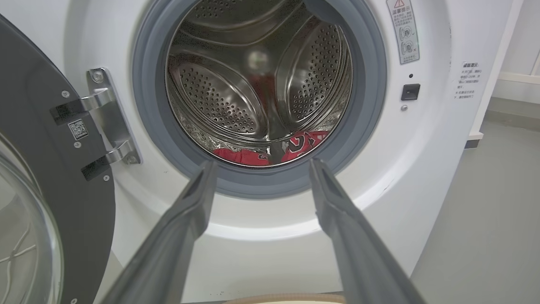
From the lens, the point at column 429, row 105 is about 32.5cm away.
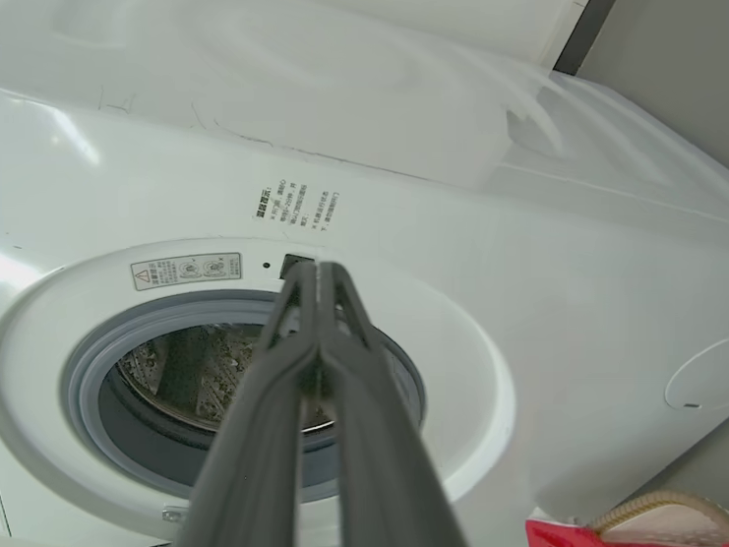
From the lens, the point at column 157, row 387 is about 60.5cm away.
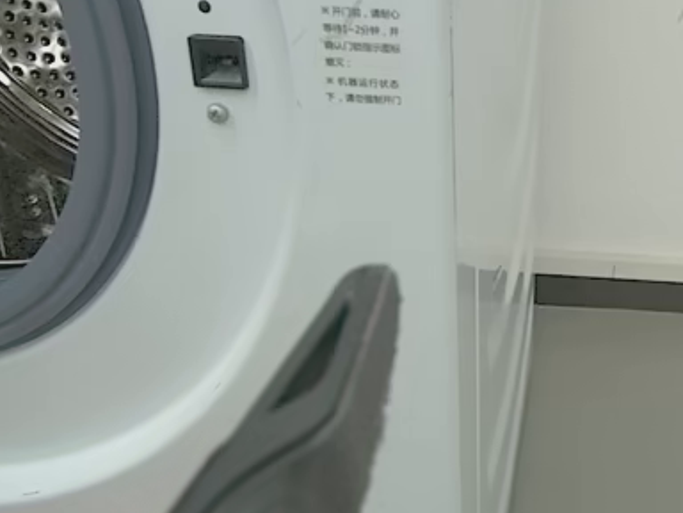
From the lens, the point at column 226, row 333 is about 44.5cm away.
